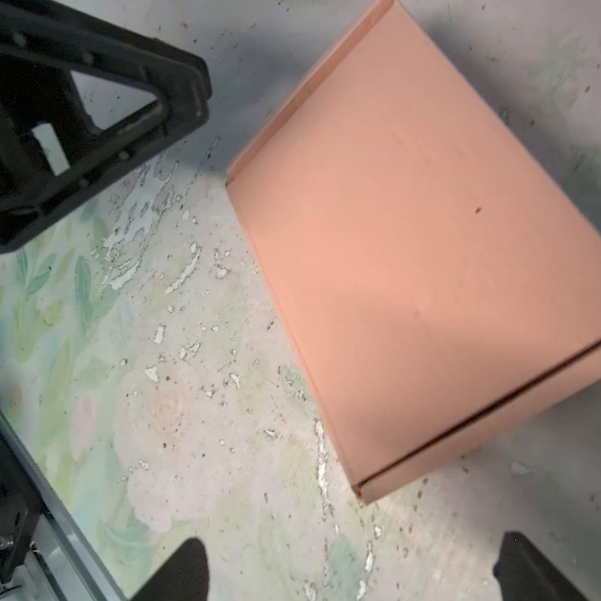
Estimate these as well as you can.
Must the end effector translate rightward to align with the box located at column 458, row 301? Yes.
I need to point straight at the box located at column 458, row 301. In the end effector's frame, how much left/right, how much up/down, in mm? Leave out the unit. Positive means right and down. (36, -42)
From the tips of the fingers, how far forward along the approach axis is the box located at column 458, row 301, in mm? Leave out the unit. 50
